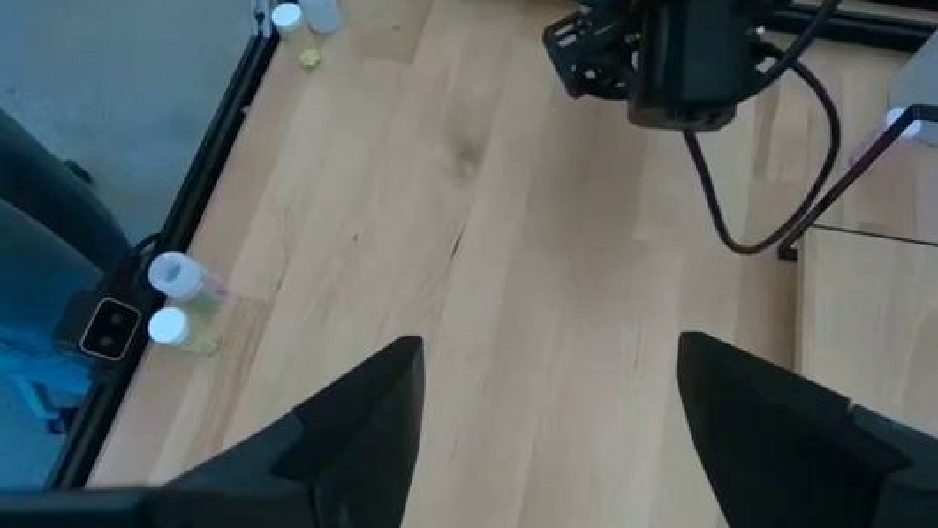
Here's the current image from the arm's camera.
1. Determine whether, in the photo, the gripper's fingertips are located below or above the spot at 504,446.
above
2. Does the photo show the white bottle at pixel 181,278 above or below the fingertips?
above
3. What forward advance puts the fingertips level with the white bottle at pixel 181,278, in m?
0.31 m
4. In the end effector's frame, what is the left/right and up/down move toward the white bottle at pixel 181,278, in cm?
left: 26 cm, down: 11 cm
